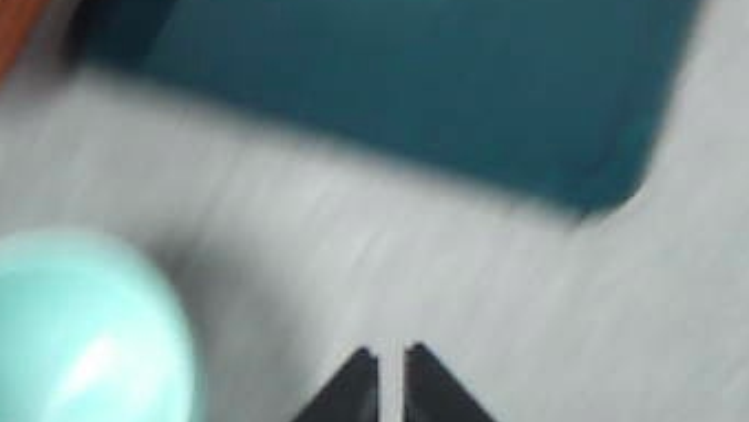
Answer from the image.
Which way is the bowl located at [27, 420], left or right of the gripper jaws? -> left
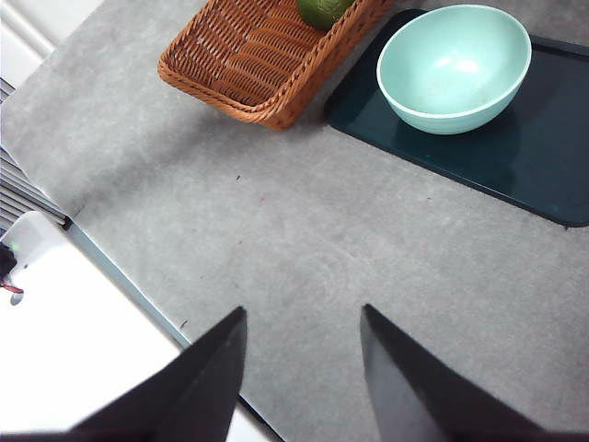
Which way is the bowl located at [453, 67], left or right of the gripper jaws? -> right
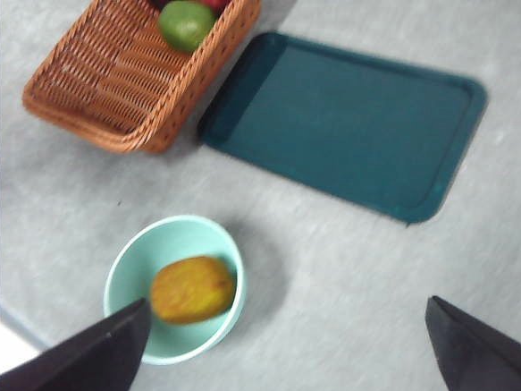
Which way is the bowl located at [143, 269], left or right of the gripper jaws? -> left
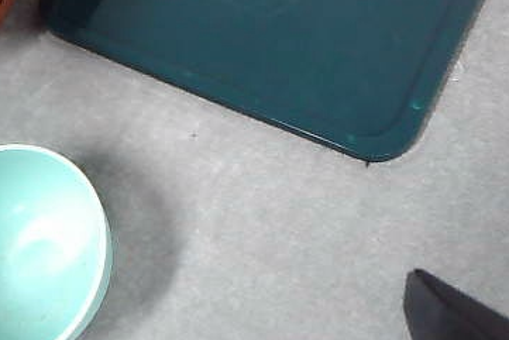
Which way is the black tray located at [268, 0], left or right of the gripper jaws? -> right
